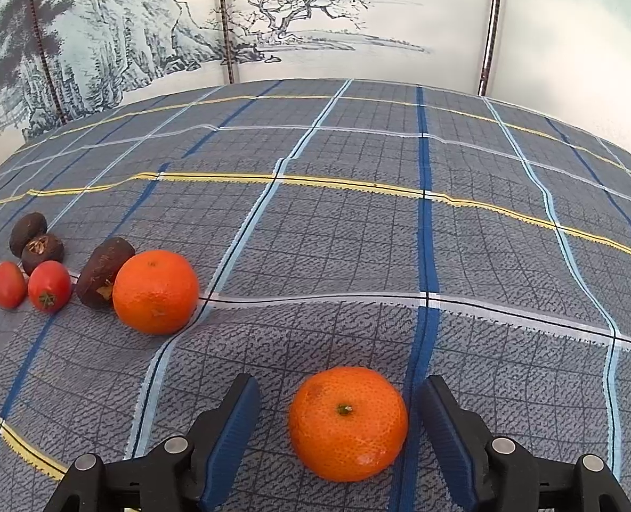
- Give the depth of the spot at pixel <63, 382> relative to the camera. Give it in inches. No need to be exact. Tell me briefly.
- I'd say 5 inches.
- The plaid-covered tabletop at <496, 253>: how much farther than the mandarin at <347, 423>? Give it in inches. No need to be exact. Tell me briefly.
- Something like 3 inches.
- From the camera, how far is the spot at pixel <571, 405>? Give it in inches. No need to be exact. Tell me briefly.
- Close to 4 inches.
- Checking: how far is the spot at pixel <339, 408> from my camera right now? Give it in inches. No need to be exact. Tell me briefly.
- Depth: 4 inches.
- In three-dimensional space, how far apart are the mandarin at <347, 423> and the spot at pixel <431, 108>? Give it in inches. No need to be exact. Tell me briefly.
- It's about 15 inches.
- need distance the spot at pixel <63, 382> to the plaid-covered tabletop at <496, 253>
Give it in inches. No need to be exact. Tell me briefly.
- About 10 inches, straight-line.
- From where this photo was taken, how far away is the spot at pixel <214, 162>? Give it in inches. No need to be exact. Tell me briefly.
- 10 inches.
